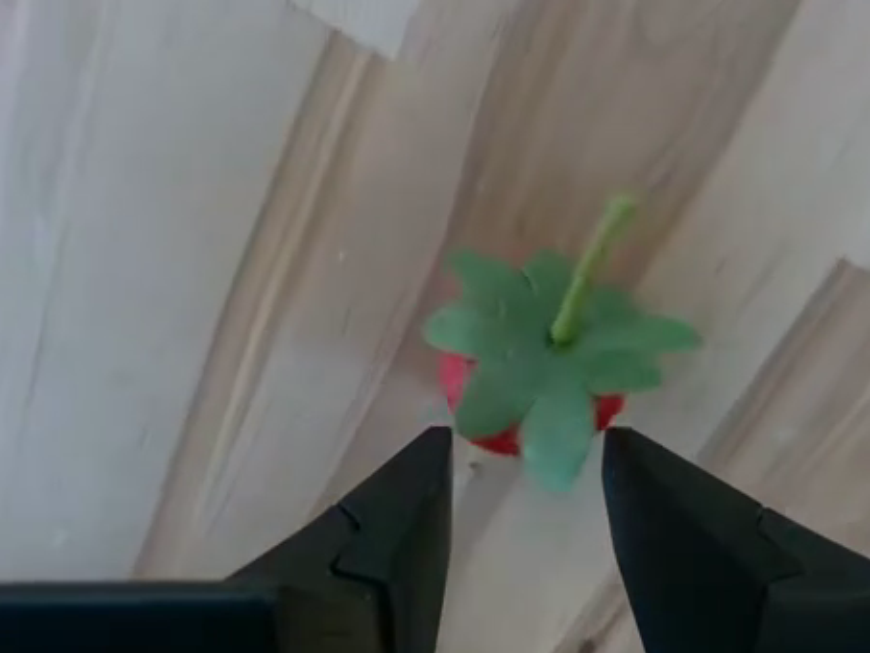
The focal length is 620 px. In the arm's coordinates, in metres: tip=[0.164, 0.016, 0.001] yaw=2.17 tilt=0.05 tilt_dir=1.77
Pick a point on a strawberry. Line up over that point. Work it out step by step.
Strawberry: pixel (536, 375)
Spot straight below the gripper: (540, 460)
Error right in the image ≈ -0.001 m
Error up in the image ≈ 0.015 m
Image right, in the arm's axes = (cos(yaw), sin(yaw)) = (cos(2.17), sin(2.17)) = (-0.564, 0.826)
Image up, in the arm's axes = (-sin(yaw), cos(yaw)) = (-0.826, -0.564)
Move = error right * image right + error up * image up = -0.001 * (-0.564, 0.826) + 0.015 * (-0.826, -0.564) = (-0.012, -0.009) m
Goal = tip + move = (0.164, 0.016) + (-0.012, -0.009) = (0.152, 0.007) m
Distance to move = sqrt((-0.012)^2 + (-0.009)^2) = 0.015 m
Lined up before moving (within 0.02 m)? 0.015 < 0.02, so yes
